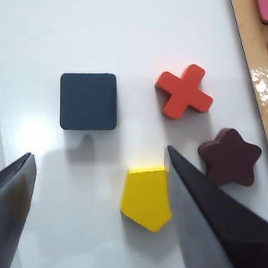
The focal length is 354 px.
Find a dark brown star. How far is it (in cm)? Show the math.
Pixel: (230, 157)
Endpoints: (200, 157), (259, 157)
Size in pixels = 259 - 200 = 59 px
True size: about 3.5 cm
Depth = focal length * true size / size in pixels = 354 * 3.5 / 59 = 21.0 cm
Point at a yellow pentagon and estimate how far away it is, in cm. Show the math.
Pixel: (147, 200)
Endpoints: (141, 168), (147, 230)
Size in pixels = sqrt((147 - 141)^2 + (230 - 168)^2) = 62 px
True size: about 3.5 cm
Depth = focal length * true size / size in pixels = 354 * 3.5 / 62 = 20.0 cm
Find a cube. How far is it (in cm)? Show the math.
Pixel: (88, 102)
Endpoints: (88, 73), (88, 130)
Size in pixels = 130 - 73 = 57 px
True size: about 3.4 cm
Depth = focal length * true size / size in pixels = 354 * 3.4 / 57 = 21.1 cm
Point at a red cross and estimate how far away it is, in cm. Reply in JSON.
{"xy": [183, 92], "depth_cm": 21.5}
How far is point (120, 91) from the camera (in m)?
0.23
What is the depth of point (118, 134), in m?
0.22
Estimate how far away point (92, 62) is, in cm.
22.7
